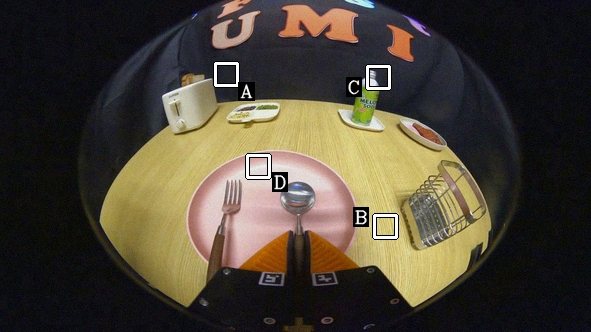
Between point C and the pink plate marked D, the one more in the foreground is the pink plate marked D.
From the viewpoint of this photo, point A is 0.557 m away.
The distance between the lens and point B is 0.167 m.
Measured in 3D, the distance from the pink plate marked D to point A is 0.735 m.
